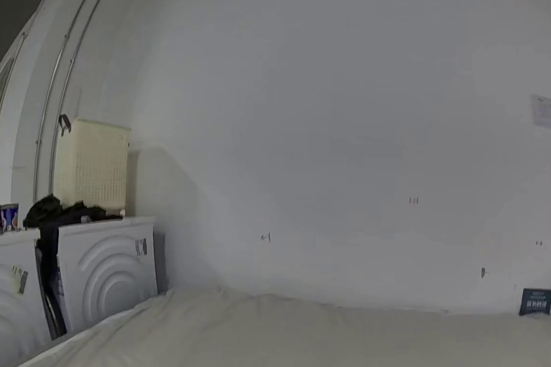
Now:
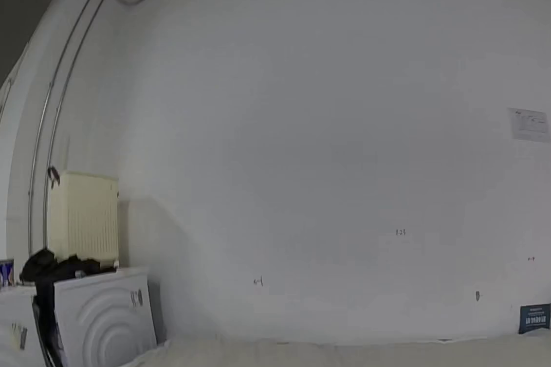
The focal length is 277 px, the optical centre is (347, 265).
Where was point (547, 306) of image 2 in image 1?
[549, 292]
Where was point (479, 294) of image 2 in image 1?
[485, 271]
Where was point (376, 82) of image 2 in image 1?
[403, 51]
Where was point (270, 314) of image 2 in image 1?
[275, 270]
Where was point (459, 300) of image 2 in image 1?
[464, 274]
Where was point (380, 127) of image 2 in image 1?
[403, 95]
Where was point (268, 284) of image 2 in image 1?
[276, 240]
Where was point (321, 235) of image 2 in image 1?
[334, 196]
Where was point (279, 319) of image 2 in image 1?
[283, 276]
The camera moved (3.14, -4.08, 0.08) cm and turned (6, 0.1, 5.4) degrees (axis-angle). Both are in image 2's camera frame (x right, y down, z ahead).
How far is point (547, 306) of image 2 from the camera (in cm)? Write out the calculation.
Same point in image 1: (549, 292)
Lens distortion: too large to triangulate
Depth by eye ~ 109.1 cm
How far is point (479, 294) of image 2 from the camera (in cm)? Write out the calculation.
Same point in image 1: (485, 271)
Lens distortion: too large to triangulate
Depth by eye ~ 112.9 cm
